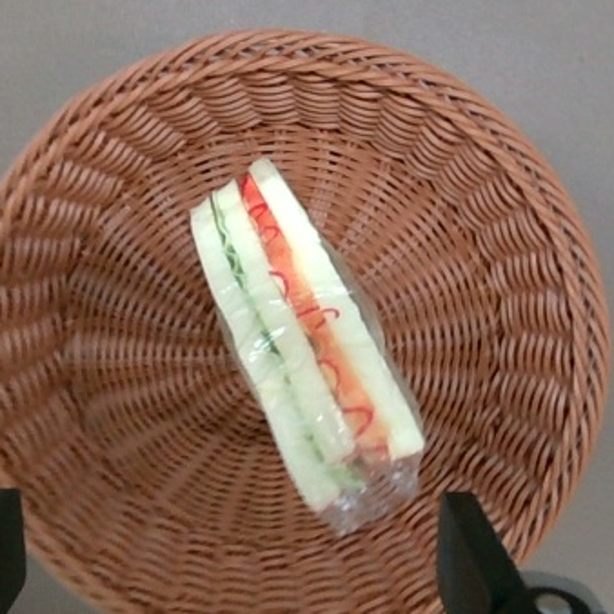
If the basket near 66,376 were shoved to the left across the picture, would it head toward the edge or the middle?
The edge.
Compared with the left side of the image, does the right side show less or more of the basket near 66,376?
Less.
